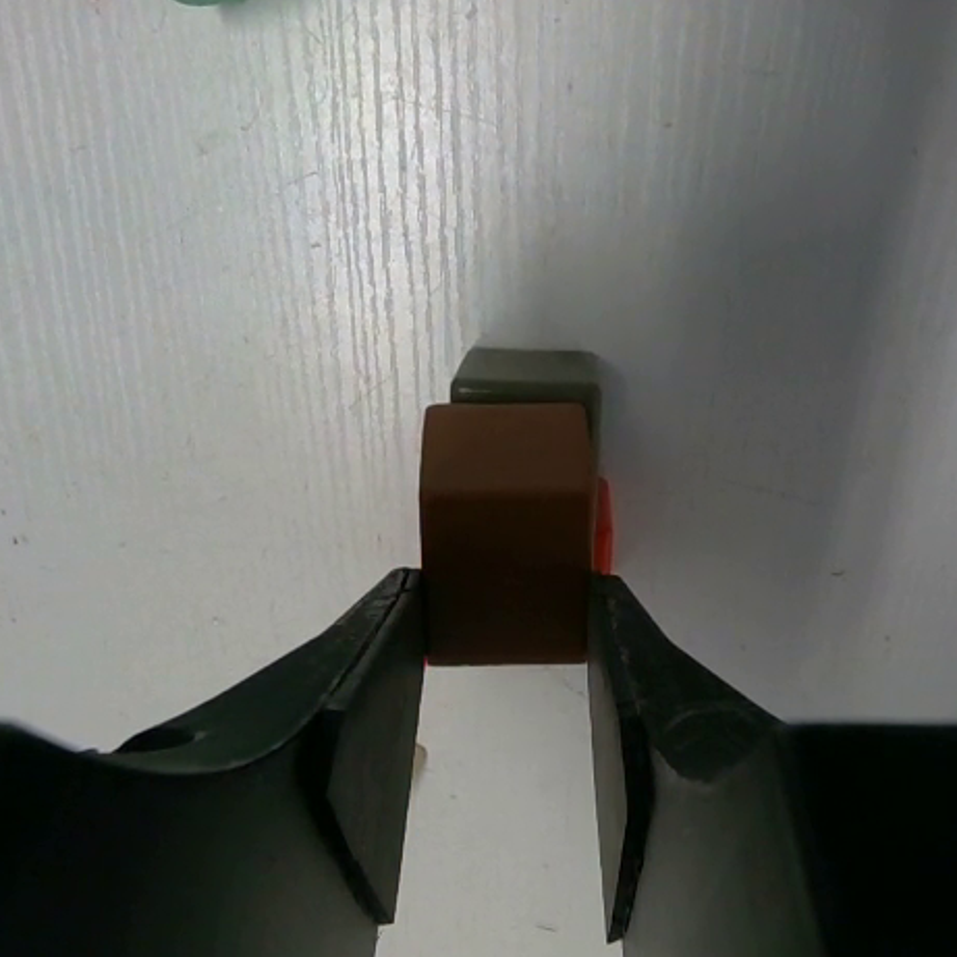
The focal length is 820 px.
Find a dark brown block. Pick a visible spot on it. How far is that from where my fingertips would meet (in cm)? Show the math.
Where the fingertips would meet: at (507, 591), depth ≈ 14.9 cm
Dark brown block: at (505, 513), depth ≈ 13.9 cm
Ahead = object depth − fingertip depth = 13.9 − 14.9 = -1.0 cm
Right of the fingertips ≈ 0.0 cm
Down from the fingertips ≈ -1.4 cm
Total distance = √(ahead² + right² + down²) = √((-1.0)² + 0.0² + (-1.4)²) = 1.7 cm
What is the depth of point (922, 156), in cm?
16.3
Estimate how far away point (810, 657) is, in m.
0.210
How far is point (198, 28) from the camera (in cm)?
16.0
